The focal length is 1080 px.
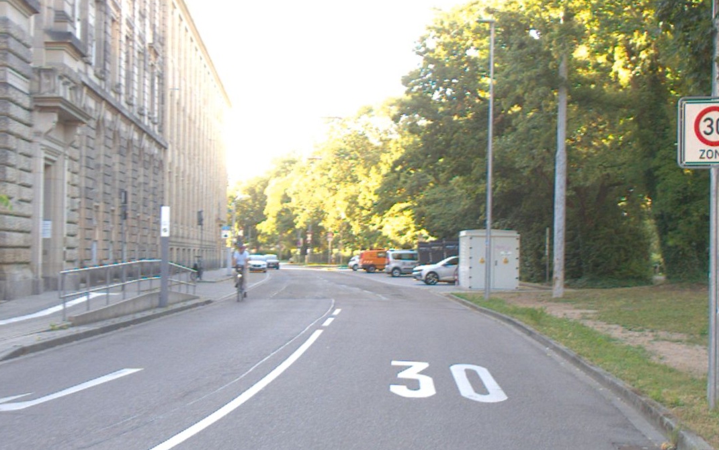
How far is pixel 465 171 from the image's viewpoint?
53.1 meters

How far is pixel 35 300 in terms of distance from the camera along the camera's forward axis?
946 inches

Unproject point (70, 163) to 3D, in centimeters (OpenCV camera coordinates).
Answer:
(-813, -167, 3003)

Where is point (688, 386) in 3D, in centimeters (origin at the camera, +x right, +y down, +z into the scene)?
(366, 172, 1249)

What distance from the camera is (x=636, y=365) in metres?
14.6

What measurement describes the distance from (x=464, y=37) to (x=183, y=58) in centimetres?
2749

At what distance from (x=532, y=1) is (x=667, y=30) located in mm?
22164

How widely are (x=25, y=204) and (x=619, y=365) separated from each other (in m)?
15.3

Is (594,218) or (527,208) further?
(527,208)

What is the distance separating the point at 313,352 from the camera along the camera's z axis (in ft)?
53.2

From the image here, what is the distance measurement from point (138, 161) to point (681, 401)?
42465 mm

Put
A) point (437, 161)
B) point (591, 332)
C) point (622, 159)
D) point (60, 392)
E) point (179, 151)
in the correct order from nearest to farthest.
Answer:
point (60, 392) < point (591, 332) < point (622, 159) < point (437, 161) < point (179, 151)

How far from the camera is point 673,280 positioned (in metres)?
36.9

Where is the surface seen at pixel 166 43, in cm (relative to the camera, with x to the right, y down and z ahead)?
(-1060, -952, 5914)

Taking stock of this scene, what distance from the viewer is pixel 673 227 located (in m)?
36.9

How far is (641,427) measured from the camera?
10.5 meters

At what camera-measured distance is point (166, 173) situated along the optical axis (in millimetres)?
59374

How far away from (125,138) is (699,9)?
35210 millimetres

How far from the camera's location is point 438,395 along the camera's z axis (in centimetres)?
1180

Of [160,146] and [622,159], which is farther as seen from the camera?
[160,146]

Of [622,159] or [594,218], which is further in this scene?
[594,218]

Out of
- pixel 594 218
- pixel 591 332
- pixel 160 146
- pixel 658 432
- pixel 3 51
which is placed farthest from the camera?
pixel 160 146

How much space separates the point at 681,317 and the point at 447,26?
23084 mm
